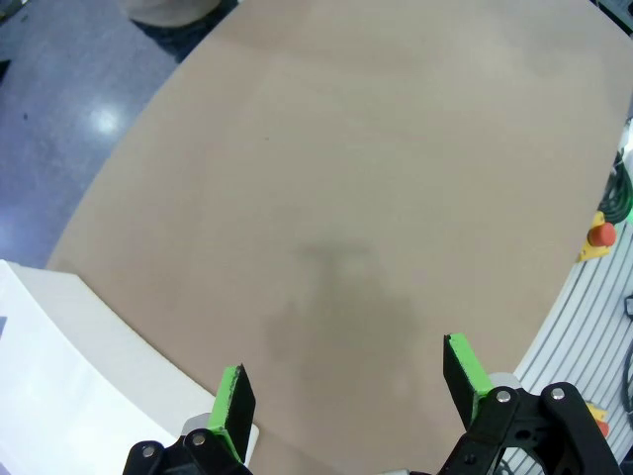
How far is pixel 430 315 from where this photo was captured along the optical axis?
39.9 centimetres

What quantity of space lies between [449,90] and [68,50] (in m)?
2.217

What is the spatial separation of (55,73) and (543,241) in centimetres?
238.2

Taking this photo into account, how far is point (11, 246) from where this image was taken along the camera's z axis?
150.6cm

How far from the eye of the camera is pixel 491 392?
0.084m

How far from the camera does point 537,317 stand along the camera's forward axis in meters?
0.393

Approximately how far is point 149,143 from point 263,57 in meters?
0.190

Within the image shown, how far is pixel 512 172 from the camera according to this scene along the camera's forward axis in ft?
1.339

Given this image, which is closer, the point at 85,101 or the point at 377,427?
the point at 377,427

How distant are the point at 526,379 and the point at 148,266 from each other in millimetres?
610

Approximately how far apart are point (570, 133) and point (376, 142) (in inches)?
11.60

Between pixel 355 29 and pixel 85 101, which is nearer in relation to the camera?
pixel 355 29

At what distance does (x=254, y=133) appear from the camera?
425mm

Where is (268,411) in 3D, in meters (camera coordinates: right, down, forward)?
(-0.058, 0.201, 0.398)

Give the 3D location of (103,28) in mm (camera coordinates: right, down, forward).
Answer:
(-1228, -1237, 1546)

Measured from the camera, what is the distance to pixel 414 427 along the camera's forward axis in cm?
38.8

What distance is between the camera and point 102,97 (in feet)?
4.953

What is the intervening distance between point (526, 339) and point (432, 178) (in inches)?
9.35

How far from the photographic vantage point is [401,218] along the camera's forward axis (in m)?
0.409

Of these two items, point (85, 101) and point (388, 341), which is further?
point (85, 101)

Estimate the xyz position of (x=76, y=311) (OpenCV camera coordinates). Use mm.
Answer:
(-266, 75, 332)
